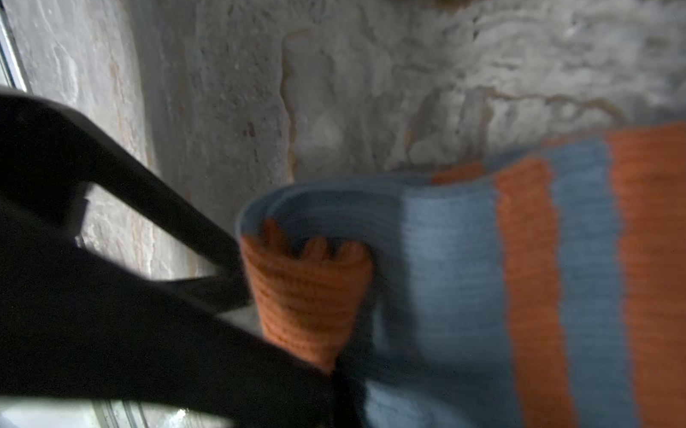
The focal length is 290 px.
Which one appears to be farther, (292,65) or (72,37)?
(72,37)

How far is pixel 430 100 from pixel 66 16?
0.513 feet

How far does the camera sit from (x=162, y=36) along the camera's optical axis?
9.2 centimetres

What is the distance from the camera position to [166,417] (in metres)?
0.16

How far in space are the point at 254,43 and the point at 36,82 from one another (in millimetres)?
147

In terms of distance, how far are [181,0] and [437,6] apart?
79 mm

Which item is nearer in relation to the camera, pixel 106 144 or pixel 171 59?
pixel 106 144

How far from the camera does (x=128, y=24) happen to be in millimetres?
96

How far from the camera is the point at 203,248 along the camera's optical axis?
8.9 centimetres

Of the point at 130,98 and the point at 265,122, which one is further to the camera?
the point at 130,98

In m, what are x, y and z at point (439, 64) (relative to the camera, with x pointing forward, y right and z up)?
(0.066, 0.021, 0.031)

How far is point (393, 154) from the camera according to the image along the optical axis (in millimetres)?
75

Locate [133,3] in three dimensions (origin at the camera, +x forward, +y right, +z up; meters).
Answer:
(0.093, -0.076, 0.072)

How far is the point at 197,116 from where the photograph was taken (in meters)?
0.10

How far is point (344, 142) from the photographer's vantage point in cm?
7.8

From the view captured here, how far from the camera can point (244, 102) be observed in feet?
0.28

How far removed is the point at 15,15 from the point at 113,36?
0.281 feet

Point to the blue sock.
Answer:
[466,291]
